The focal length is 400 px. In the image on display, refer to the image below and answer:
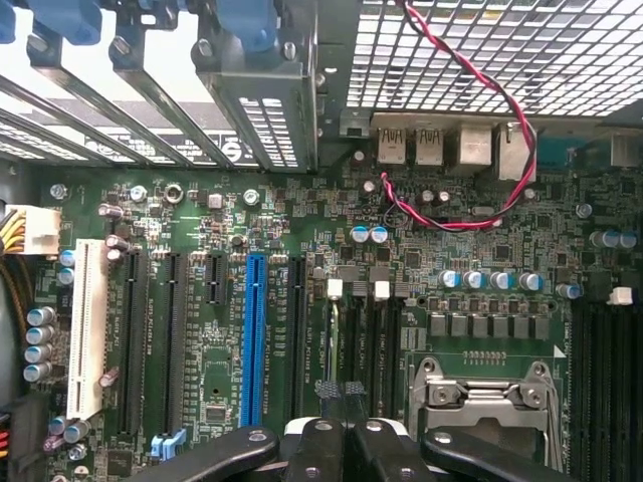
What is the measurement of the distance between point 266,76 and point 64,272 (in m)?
0.162

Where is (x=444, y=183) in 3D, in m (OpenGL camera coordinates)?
(0.064, 0.032, -0.205)

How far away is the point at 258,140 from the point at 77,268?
0.373 ft

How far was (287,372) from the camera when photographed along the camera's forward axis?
0.200 m

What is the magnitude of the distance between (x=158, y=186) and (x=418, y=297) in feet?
0.482

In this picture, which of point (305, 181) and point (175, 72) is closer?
point (175, 72)

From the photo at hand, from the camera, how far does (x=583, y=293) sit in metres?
0.200

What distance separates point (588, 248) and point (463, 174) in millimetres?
77

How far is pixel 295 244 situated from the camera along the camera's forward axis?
20.5 centimetres

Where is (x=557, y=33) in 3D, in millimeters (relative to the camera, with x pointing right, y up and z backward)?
(66, 59, -109)

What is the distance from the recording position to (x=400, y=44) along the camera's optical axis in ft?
0.383

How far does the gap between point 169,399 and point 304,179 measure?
13.0 cm

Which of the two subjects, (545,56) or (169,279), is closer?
(545,56)

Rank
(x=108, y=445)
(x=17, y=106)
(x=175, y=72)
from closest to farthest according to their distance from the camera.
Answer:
(x=175, y=72) < (x=17, y=106) < (x=108, y=445)

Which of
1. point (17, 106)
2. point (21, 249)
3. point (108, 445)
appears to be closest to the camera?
point (17, 106)

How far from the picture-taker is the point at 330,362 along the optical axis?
0.198 meters

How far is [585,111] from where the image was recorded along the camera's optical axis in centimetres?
16.5

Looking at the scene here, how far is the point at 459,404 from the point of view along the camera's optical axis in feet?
0.645

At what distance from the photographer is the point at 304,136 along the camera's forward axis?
145mm

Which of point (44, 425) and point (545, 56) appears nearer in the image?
point (545, 56)

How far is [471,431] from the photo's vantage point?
19.7 cm

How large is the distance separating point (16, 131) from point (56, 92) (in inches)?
2.13

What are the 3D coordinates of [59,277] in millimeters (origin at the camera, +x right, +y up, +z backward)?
(-131, -16, -196)
